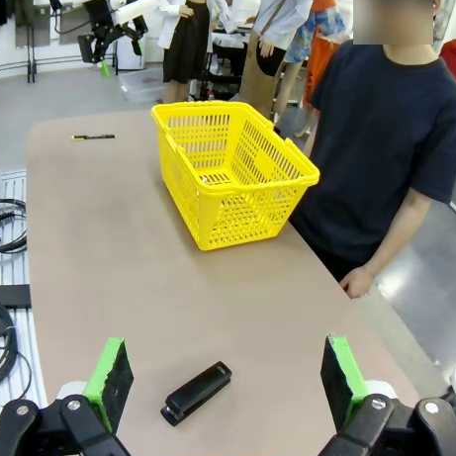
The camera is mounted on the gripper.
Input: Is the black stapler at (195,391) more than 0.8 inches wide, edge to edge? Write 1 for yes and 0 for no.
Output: 1
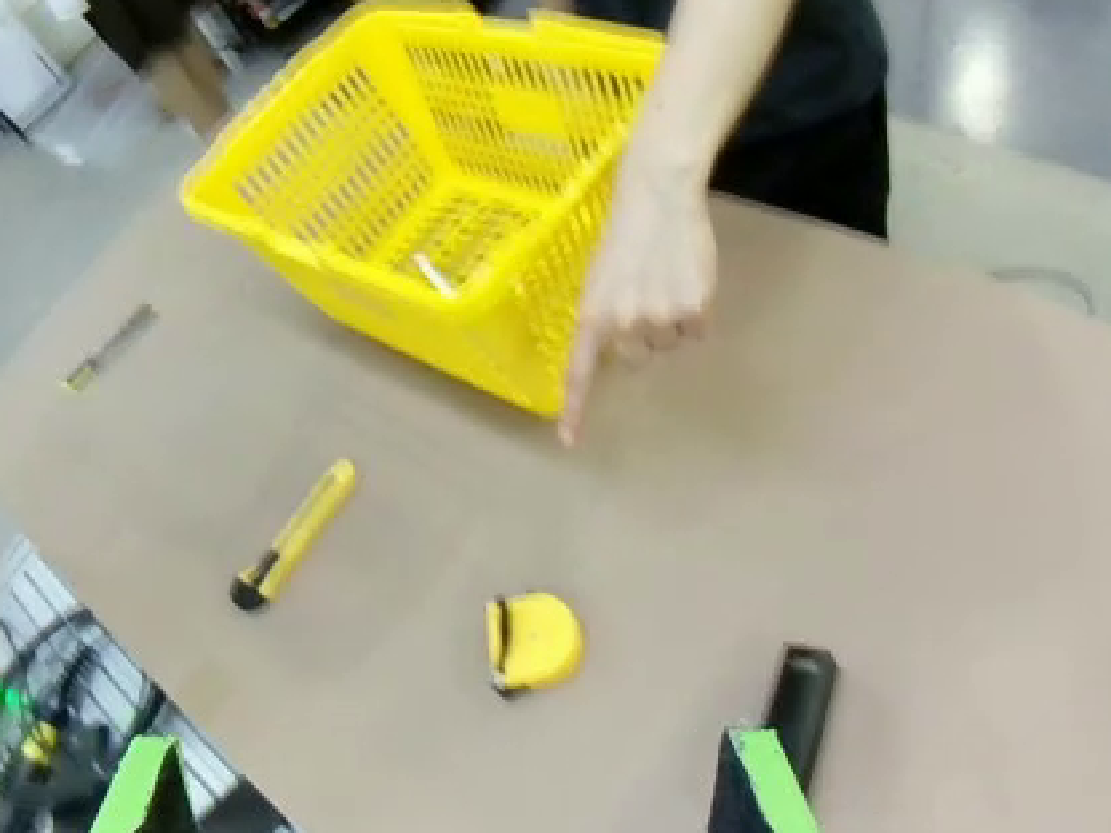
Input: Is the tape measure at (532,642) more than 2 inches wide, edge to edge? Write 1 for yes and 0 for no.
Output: 1
